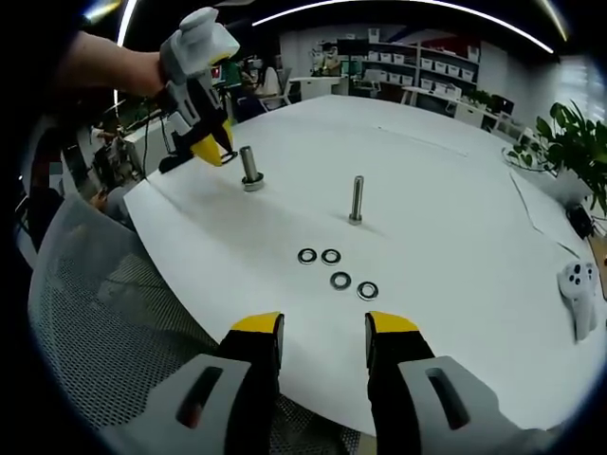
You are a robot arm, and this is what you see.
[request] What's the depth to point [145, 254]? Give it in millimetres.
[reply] It's about 218mm away.
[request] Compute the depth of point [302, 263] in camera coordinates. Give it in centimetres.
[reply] Roughly 20.0cm.
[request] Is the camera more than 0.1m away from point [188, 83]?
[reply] Yes
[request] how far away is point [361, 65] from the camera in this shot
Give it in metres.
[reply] Approximately 3.370m.
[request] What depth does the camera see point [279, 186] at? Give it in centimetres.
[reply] Around 30.4cm.
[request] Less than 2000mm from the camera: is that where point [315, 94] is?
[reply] No
